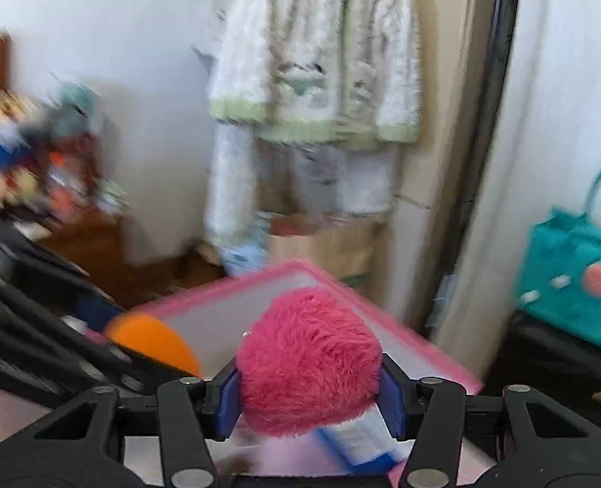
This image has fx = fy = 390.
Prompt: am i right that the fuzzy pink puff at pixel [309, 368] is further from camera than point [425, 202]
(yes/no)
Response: No.

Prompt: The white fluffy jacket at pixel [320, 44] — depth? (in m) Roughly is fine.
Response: 0.84 m.

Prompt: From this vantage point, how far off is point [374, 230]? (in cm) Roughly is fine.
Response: 128 cm.

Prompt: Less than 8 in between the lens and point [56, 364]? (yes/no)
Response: Yes.

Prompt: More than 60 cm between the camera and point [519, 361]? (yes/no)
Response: Yes.

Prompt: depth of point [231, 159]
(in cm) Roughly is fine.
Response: 94 cm.

